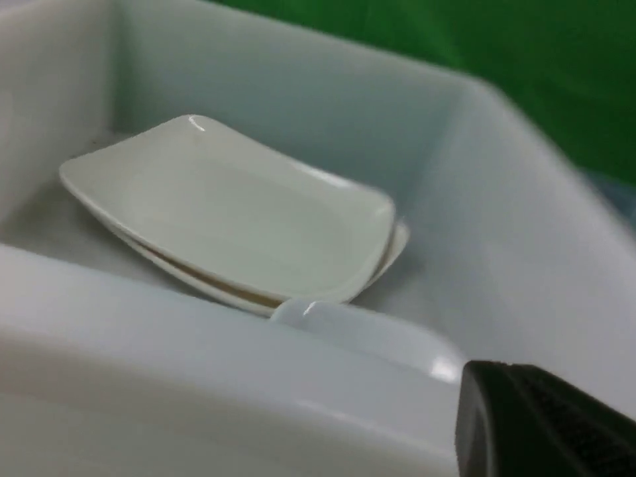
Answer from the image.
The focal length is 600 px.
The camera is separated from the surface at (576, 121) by 68.9 centimetres.
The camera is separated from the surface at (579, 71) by 66.1 centimetres.
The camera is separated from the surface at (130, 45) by 58.6 centimetres.
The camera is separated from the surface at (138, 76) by 59.9 centimetres.
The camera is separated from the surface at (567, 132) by 69.4 centimetres.
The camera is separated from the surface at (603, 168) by 71.9 centimetres.
